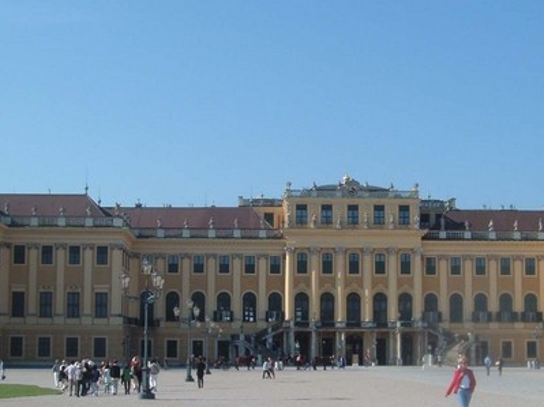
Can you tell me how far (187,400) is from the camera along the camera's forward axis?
112 feet

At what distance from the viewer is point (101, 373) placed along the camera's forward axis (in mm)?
43189

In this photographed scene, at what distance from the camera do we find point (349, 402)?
32116 millimetres

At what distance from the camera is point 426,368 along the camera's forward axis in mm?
76350

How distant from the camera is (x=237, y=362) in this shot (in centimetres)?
7726

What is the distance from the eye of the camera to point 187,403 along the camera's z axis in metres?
32.6

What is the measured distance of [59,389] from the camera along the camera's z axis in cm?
4250

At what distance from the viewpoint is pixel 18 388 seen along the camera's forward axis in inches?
1662

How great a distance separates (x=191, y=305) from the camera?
6580 cm
